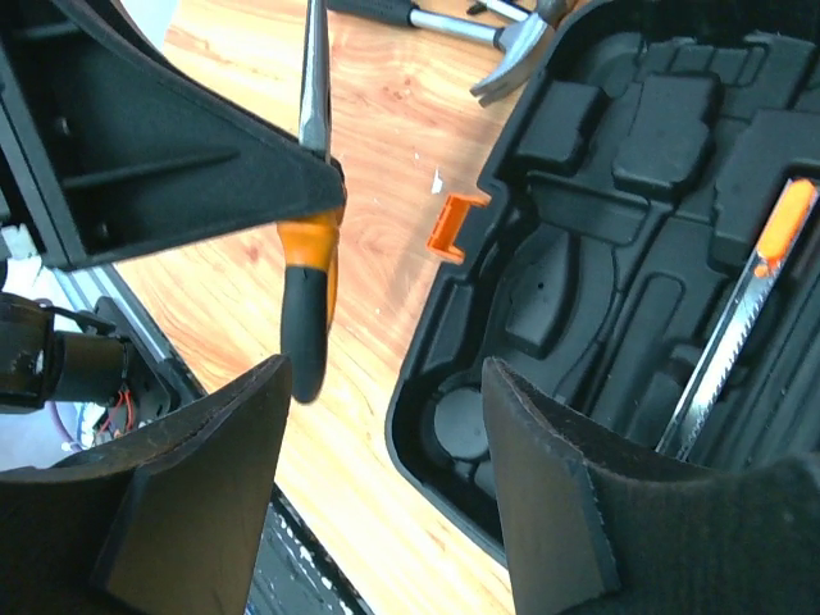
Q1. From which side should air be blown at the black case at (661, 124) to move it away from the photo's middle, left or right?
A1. left

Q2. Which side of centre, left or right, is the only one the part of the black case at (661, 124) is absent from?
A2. left

